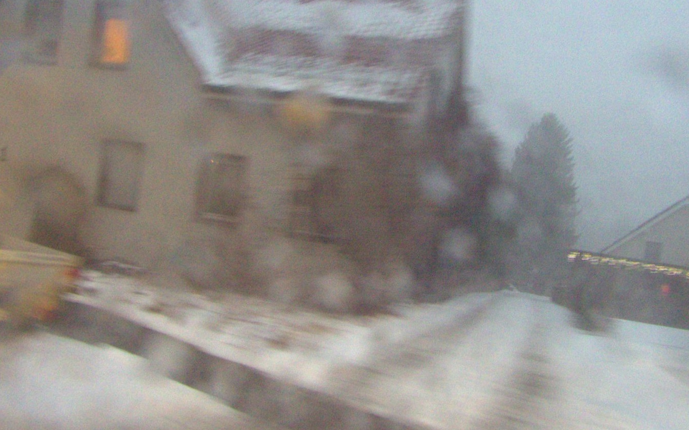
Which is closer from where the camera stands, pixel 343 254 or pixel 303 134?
pixel 303 134

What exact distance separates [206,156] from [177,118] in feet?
3.39

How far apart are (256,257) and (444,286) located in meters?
5.19

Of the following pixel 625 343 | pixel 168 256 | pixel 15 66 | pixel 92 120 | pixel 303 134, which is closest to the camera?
pixel 303 134

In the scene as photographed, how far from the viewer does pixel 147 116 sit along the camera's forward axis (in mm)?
11794

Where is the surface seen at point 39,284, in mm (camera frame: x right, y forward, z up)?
(-3354, 5883, -758)

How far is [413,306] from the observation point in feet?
36.0

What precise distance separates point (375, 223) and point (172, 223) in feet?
15.7

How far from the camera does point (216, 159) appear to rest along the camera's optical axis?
1154 centimetres

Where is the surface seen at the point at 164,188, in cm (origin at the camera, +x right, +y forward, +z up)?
(-390, 1159, 54)

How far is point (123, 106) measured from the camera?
12048 millimetres

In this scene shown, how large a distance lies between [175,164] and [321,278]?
13.7 ft

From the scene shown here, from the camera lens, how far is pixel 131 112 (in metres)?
12.0

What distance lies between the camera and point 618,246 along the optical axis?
117 feet

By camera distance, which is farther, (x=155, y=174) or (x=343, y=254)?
(x=155, y=174)

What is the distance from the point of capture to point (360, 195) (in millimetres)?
9983

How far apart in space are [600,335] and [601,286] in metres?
17.2

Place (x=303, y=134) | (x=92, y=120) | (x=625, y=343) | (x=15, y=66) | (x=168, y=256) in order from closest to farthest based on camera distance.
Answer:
(x=303, y=134) < (x=625, y=343) < (x=168, y=256) < (x=92, y=120) < (x=15, y=66)

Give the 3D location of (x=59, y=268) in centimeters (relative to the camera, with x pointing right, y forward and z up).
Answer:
(-321, 602, -60)

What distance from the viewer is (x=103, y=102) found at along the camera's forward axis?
12.3 meters

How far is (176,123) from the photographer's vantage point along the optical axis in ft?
38.0

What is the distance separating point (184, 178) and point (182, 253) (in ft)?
5.07

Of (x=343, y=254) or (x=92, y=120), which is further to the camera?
(x=92, y=120)
